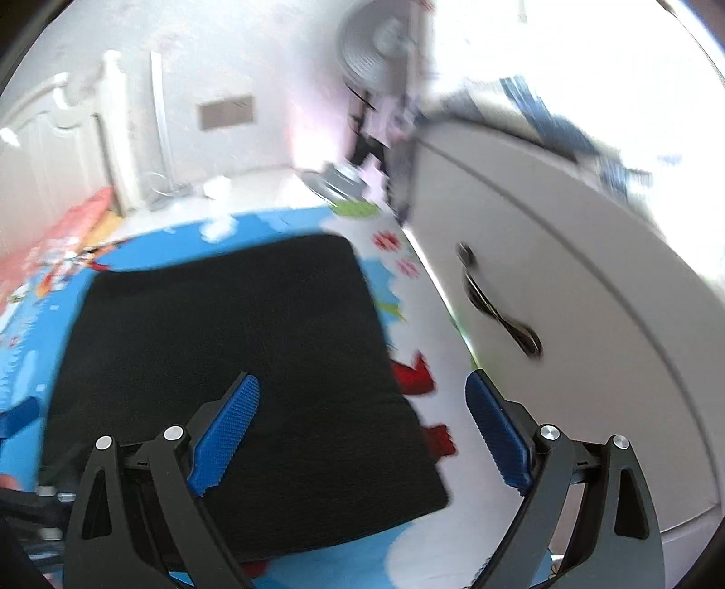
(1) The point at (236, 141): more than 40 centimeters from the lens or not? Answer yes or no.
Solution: Yes.
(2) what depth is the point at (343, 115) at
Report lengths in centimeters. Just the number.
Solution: 67.4
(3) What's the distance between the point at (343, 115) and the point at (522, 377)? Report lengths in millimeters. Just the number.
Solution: 793
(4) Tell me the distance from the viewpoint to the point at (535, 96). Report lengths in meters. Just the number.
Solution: 0.140
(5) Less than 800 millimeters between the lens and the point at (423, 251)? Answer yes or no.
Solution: Yes.
